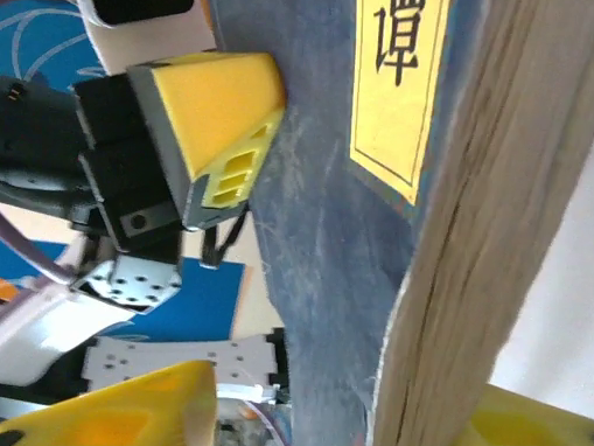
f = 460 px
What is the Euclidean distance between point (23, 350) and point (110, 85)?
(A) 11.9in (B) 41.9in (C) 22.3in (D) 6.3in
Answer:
(A) 11.9in
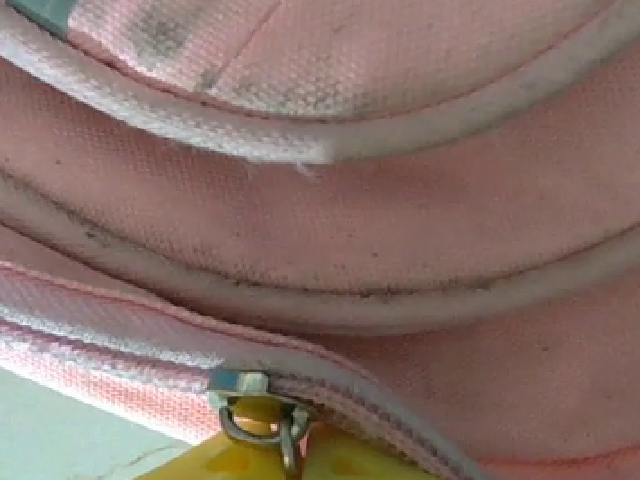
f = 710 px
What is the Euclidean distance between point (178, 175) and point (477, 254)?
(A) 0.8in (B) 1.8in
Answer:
(B) 1.8in
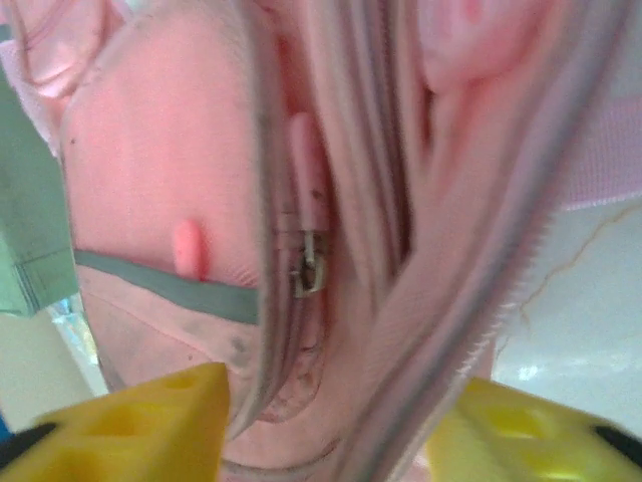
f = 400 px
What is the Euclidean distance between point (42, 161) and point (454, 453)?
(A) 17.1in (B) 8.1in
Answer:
(A) 17.1in
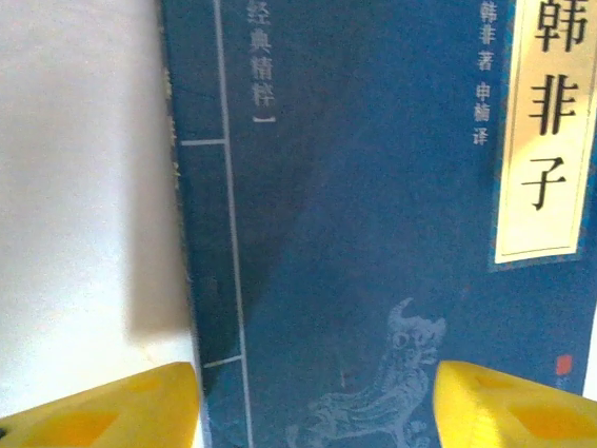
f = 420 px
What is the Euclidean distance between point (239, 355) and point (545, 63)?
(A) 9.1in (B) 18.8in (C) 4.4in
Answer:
(C) 4.4in
